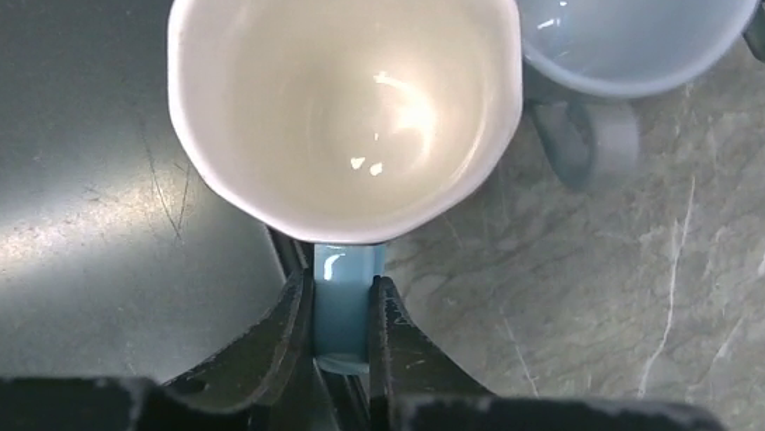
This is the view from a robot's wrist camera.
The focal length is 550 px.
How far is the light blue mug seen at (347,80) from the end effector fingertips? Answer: 0.056 m
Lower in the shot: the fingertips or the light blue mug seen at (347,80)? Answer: the fingertips
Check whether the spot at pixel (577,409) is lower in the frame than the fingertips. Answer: yes
